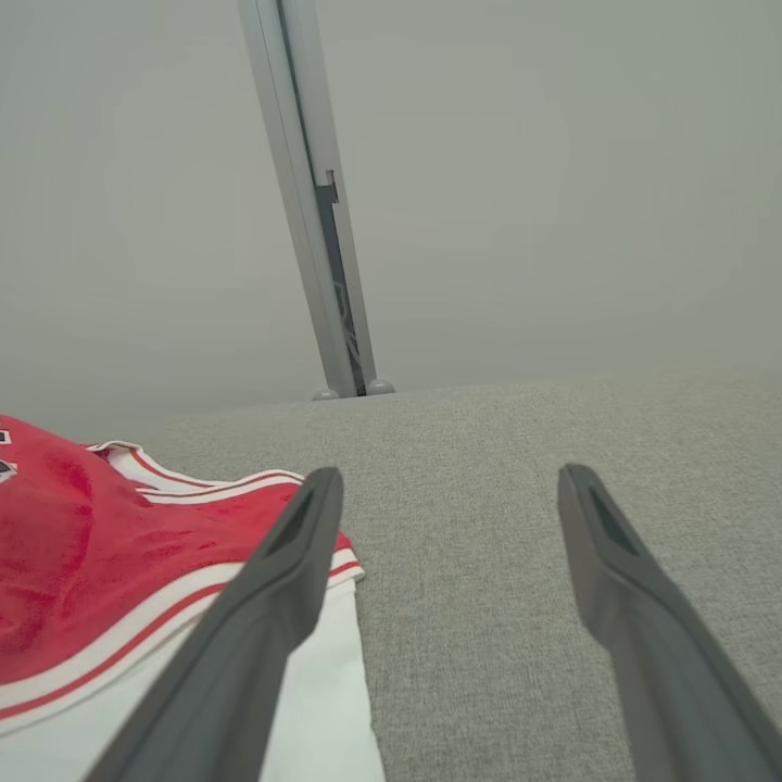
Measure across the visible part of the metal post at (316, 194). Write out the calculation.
Real span ≈ 7.4 cm
Edges: (283, 201), (346, 189)
Apparent span = √((346 − 283)² + (201 − 189)²) = 64 px
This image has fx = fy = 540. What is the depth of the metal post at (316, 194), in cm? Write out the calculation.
Distance from the camera = focal length × real span / apparent span = 540 × 7.4 / 64 = 62.4 cm
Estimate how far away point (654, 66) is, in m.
0.562
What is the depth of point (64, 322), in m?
0.666
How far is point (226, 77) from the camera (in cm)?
54.9
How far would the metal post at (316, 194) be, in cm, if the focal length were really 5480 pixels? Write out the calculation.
Distance from the camera = focal length × real span / apparent span = 5480 × 7.4 / 64 = 633.6 cm
